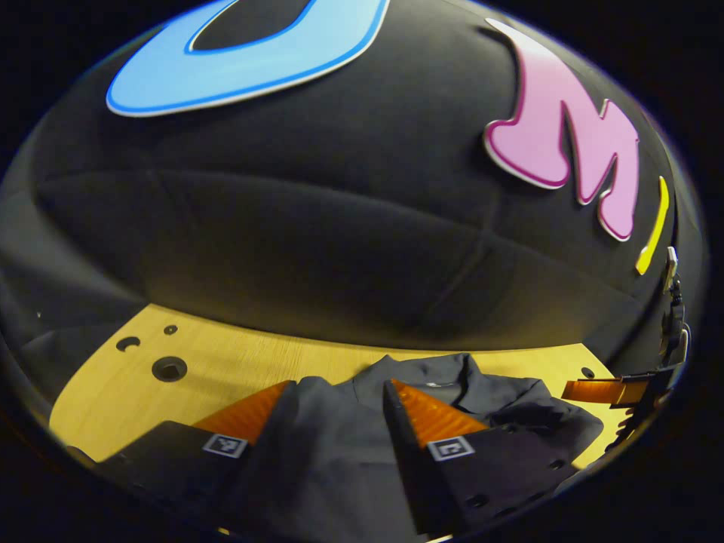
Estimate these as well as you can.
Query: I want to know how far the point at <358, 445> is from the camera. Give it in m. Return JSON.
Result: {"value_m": 0.193}
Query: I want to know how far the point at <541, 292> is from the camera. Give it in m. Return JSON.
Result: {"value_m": 0.287}
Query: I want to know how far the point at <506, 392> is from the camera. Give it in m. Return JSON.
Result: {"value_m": 0.292}
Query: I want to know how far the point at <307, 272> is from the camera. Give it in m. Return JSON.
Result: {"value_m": 0.254}
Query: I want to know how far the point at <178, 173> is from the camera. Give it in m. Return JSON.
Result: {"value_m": 0.167}
